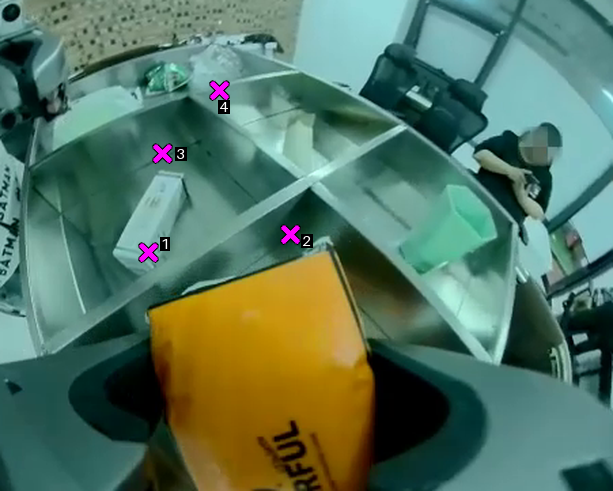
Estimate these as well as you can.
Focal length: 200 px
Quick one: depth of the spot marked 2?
0.195 metres.
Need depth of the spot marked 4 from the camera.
0.219 metres.
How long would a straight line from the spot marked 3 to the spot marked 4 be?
0.119 metres.
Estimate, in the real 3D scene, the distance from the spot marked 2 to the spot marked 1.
0.132 metres.
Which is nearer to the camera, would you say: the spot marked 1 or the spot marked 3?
The spot marked 1.
